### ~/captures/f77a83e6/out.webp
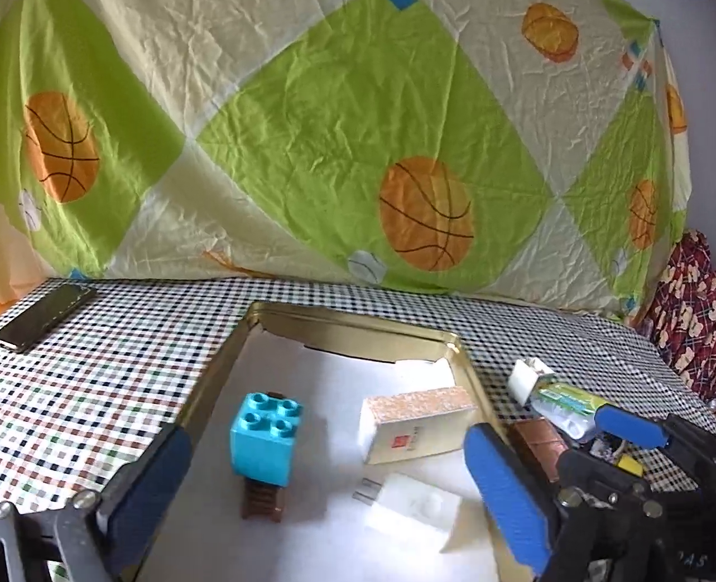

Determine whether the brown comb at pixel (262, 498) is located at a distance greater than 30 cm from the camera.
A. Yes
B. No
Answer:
B
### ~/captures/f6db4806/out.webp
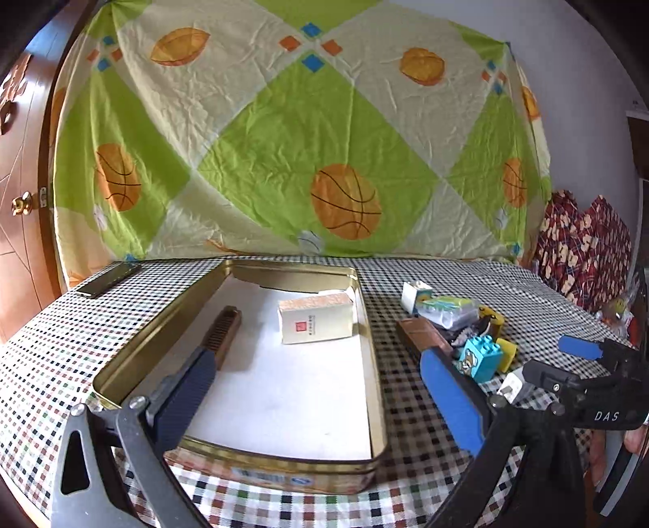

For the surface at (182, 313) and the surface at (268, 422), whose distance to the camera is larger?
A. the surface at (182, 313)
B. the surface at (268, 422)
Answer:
A
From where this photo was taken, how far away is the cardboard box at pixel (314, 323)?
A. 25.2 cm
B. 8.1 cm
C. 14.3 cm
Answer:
A
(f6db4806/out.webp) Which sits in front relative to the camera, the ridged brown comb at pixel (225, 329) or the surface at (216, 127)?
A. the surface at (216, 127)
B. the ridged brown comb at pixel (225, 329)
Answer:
B
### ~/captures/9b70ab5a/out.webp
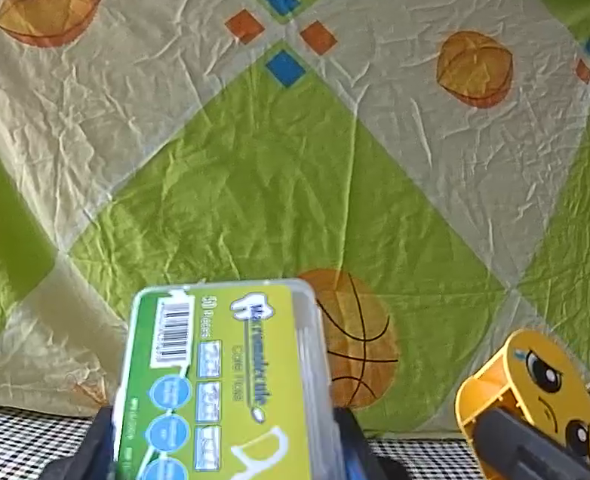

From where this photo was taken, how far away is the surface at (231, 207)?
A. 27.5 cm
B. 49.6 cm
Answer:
B
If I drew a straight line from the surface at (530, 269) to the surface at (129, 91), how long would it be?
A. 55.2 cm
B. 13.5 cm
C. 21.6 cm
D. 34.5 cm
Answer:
A
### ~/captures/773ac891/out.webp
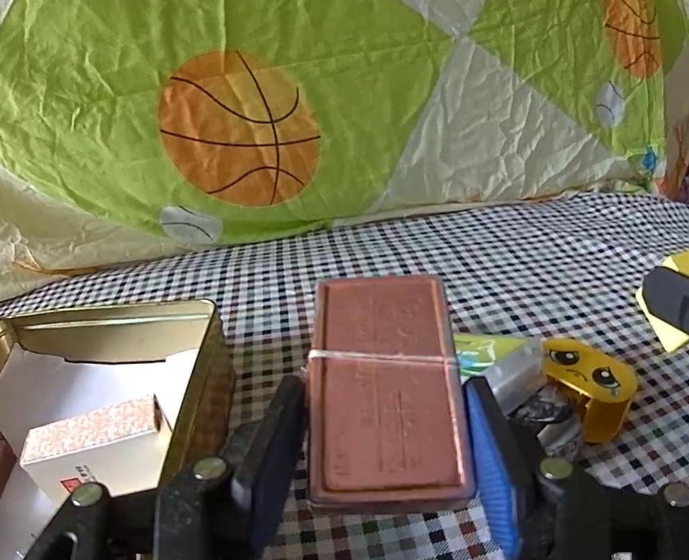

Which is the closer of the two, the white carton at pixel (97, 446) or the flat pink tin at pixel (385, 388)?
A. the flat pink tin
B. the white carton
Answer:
A
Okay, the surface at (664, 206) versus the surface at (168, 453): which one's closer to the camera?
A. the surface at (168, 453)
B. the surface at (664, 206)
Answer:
A
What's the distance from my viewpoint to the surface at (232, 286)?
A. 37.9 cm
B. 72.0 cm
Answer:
A
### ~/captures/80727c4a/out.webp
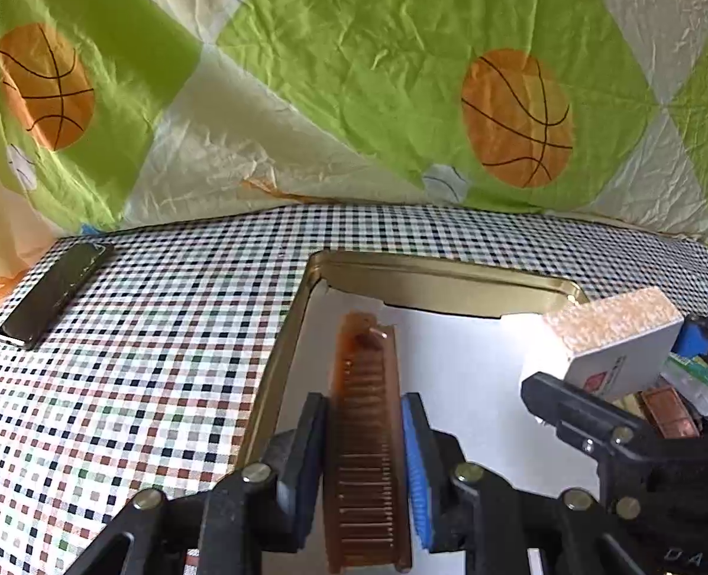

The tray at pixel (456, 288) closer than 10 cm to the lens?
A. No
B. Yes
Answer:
A
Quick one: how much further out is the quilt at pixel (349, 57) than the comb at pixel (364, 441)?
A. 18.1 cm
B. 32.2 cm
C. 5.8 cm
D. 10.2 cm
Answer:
A
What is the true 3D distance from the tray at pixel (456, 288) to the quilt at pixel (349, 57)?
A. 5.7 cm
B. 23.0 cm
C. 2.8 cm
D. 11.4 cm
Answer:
B
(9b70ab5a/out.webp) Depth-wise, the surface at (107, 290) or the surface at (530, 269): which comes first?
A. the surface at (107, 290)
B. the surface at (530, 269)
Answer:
A
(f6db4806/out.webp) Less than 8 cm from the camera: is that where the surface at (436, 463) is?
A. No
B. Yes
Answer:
A
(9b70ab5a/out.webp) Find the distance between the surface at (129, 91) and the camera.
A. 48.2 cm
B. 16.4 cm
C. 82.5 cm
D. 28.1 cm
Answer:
A
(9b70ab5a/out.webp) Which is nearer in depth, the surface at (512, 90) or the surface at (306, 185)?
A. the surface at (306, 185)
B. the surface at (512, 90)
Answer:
A
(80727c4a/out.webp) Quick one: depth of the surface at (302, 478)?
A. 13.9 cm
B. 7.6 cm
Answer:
B
